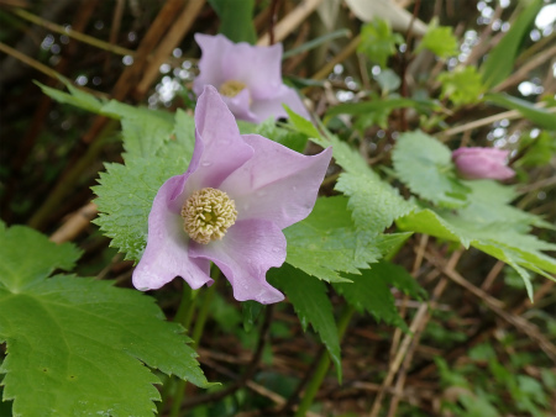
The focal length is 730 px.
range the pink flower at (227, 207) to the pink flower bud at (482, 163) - 14.7 cm
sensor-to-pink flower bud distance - 35.1 cm
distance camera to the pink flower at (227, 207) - 26.4 cm
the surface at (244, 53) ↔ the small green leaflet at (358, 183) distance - 11.5 cm
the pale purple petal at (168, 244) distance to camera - 24.5 cm
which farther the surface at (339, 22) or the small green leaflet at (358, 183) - The surface at (339, 22)
